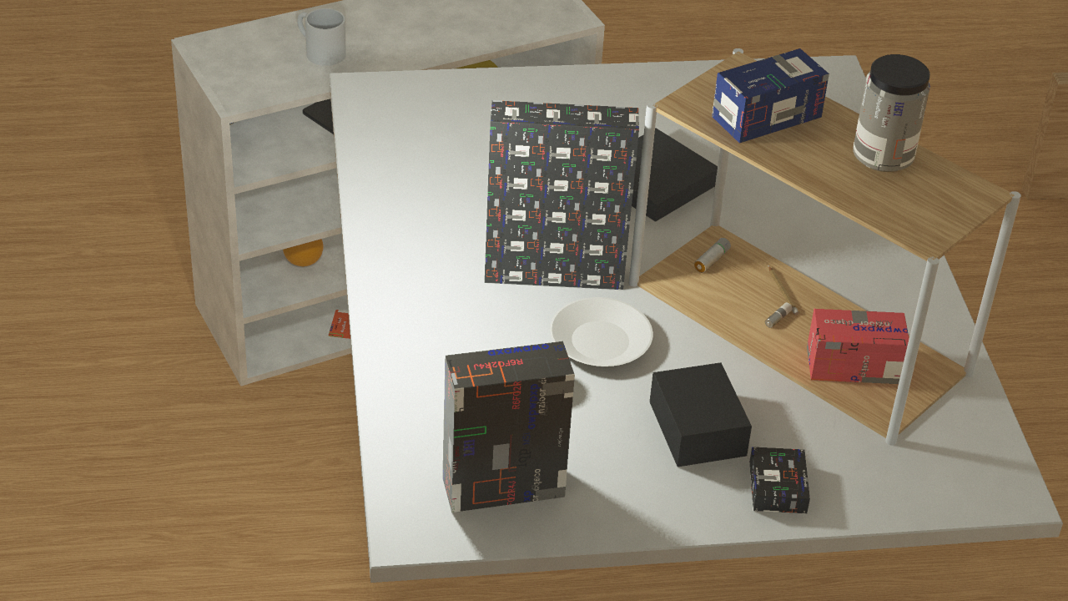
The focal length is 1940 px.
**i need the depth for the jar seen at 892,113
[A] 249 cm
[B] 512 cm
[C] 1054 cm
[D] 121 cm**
A

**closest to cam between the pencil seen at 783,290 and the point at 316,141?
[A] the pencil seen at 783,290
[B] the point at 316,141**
A

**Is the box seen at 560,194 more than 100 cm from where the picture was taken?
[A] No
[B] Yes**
B

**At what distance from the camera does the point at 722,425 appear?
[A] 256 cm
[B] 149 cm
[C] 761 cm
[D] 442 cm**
A

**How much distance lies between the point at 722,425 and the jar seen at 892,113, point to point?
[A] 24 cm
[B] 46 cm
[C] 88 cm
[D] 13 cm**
B

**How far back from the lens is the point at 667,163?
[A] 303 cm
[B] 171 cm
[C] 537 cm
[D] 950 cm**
A

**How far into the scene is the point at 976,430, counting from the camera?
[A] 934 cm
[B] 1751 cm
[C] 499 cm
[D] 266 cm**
D

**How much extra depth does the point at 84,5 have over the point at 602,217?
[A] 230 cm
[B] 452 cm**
A

